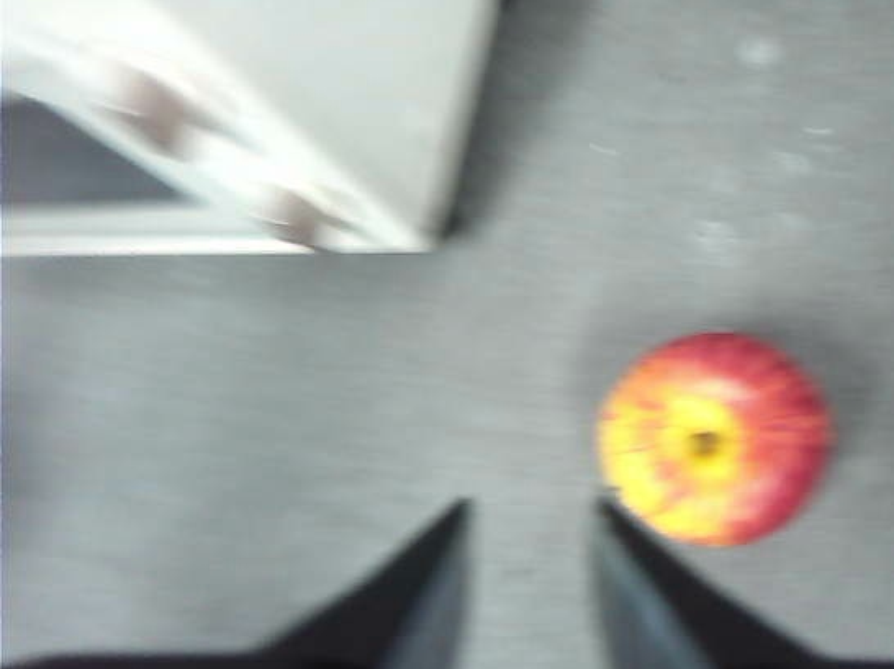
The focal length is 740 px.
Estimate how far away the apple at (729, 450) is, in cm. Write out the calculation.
Real span ≈ 7.4 cm
Opposite edges: (629, 370), (801, 507)
Span in the image = sqrt((801 - 629)^2 + (507 - 370)^2) = 220 px
Depth = focal length * real span / span in the image = 740 * 7.4 / 220 = 24.9 cm
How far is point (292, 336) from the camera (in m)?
0.390
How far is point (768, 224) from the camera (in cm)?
31.6
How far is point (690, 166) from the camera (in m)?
0.338
